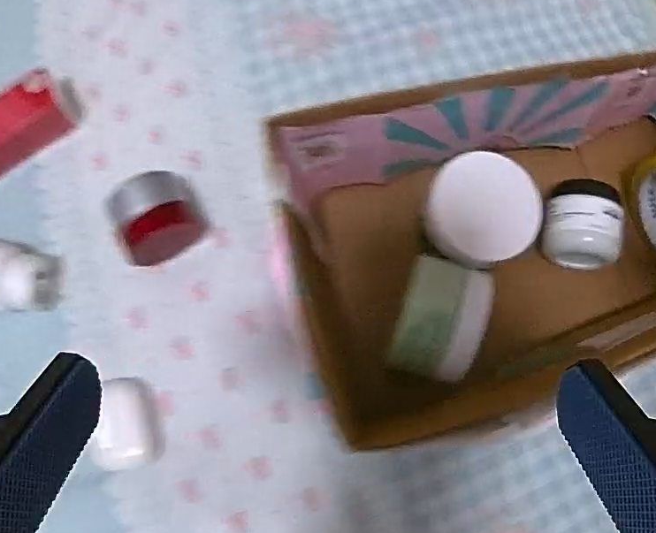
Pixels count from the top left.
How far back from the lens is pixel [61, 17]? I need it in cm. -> 40.7
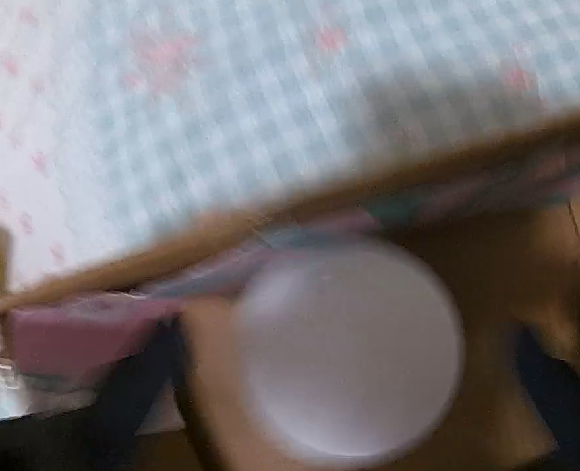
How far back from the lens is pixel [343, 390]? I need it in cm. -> 13.1
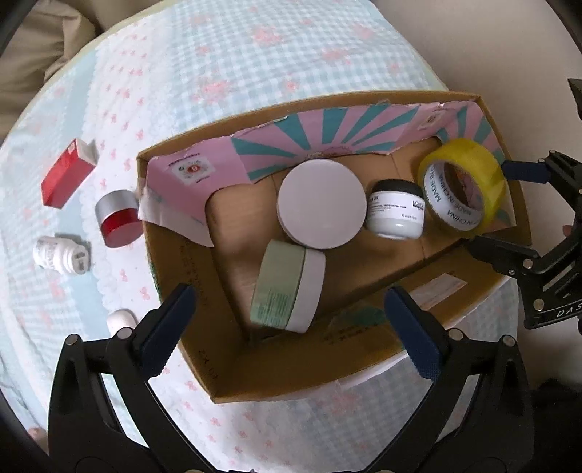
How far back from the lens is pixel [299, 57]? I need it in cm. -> 23.6
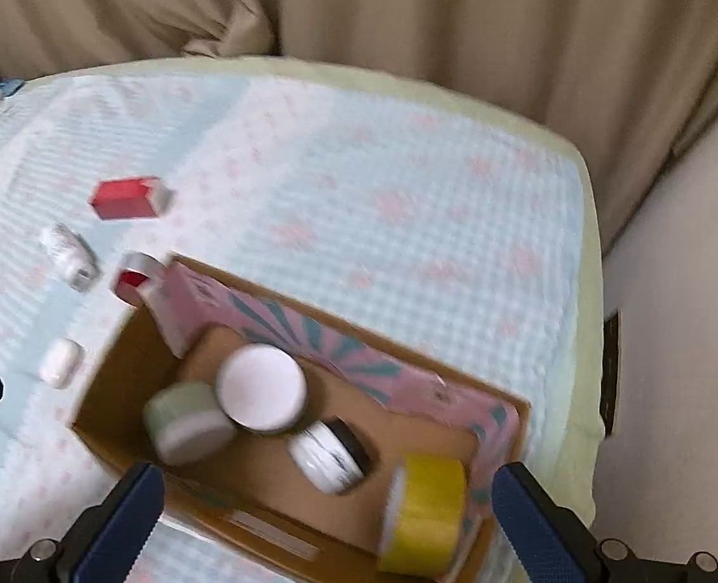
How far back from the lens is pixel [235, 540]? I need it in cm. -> 19.2
